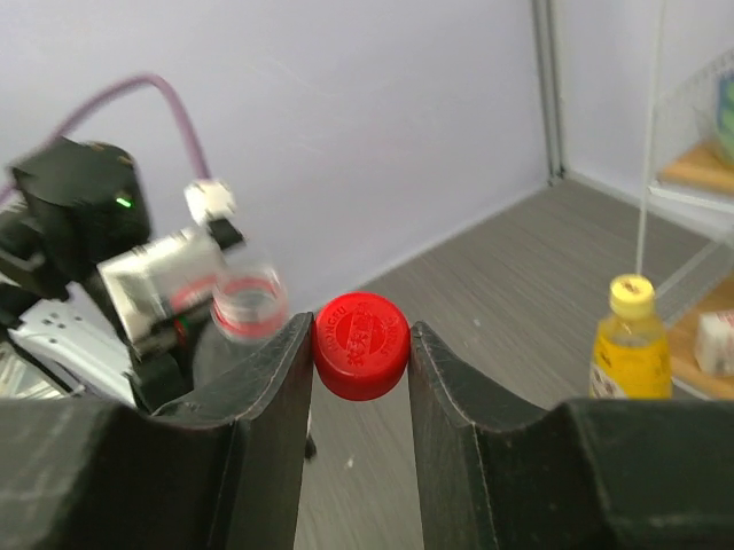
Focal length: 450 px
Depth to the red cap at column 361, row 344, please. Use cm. 13.1
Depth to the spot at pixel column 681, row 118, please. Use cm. 41.0
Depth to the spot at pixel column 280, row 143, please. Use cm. 72.6
